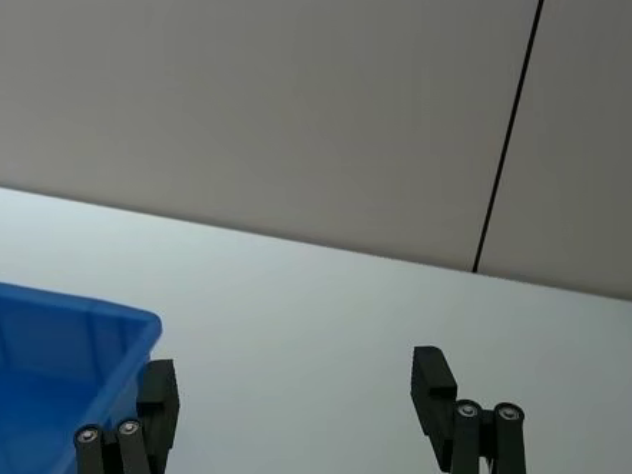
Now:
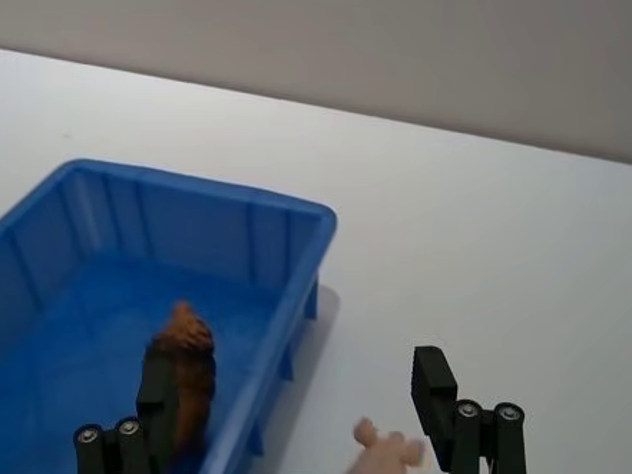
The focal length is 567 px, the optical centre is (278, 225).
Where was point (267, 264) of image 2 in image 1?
[109, 366]
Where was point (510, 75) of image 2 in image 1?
[339, 194]
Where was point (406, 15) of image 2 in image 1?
[250, 146]
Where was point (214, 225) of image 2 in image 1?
[61, 333]
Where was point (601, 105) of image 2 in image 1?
[412, 218]
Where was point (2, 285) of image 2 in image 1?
out of view
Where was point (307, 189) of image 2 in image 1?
[162, 297]
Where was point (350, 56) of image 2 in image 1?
[208, 179]
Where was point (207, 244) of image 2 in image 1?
[56, 350]
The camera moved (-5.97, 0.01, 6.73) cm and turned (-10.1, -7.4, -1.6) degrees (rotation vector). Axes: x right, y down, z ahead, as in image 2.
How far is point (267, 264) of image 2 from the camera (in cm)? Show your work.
In image 1: (109, 366)
Lens distortion: small
Without the rotation = (109, 366) rotated by (10.1, 7.4, 1.6) degrees = (187, 257)
Parallax in x = 187 - 267 = -80 px
Pixels from centre = 187 - 278 = -91 px
Depth = (focal length · move right - pixels from centre · move ahead) / parallax = (567 · (-5.97) - (-91) · 6.73) / (-80) = (-3384.99 - (-612.43)) / (-80) = -2772.56 / (-80) = 34.7 cm
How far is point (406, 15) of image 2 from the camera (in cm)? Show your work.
In image 1: (250, 146)
Lens distortion: small
Without the rotation = (250, 146) rotated by (10.1, 7.4, 1.6) degrees = (328, 40)
Parallax in x = 328 - 406 = -78 px
Pixels from centre = 328 - 278 = 50 px
Depth = (focal length · move right - pixels from centre · move ahead) / parallax = (567 · (-5.97) - 50 · 6.73) / (-78) = (-3384.99 - 336.5) / (-78) = -3721.49 / (-78) = 47.7 cm
